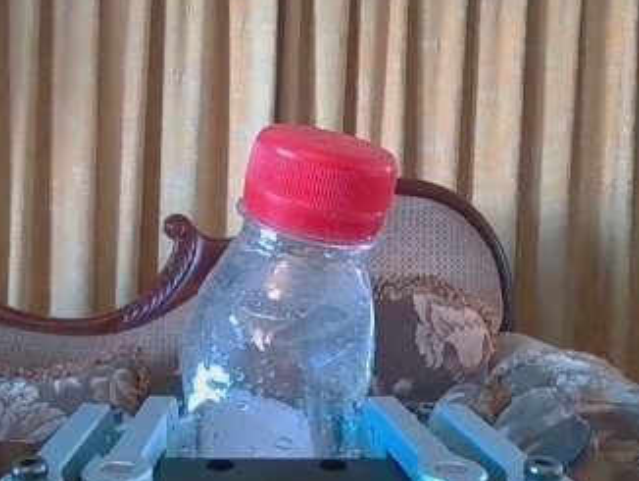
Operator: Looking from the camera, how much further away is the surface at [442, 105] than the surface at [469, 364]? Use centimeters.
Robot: 86 centimetres
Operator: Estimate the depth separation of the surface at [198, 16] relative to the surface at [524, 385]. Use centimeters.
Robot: 81 centimetres
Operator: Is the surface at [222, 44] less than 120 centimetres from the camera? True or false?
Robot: false
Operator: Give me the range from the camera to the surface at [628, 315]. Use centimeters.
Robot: 252 centimetres
